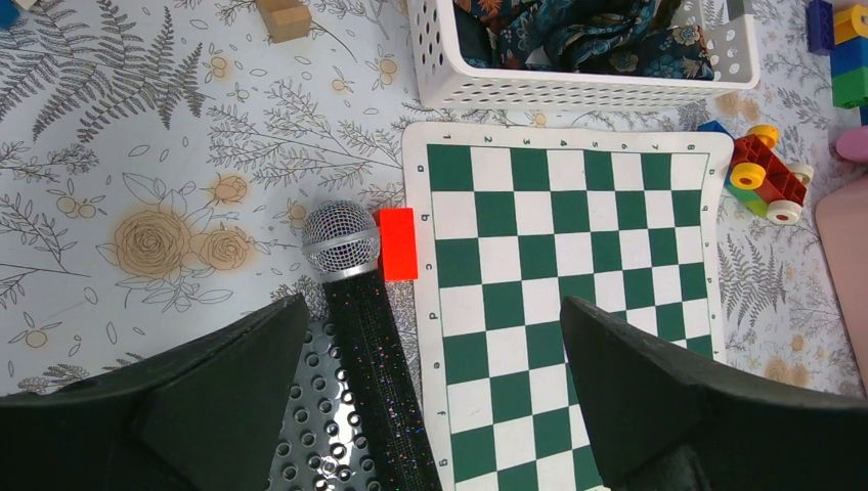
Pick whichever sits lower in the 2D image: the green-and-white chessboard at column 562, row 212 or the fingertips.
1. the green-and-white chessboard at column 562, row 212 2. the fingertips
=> 2. the fingertips
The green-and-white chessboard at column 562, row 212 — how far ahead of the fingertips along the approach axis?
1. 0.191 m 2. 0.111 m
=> 1. 0.191 m
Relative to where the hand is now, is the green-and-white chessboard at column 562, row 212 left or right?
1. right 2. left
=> 1. right
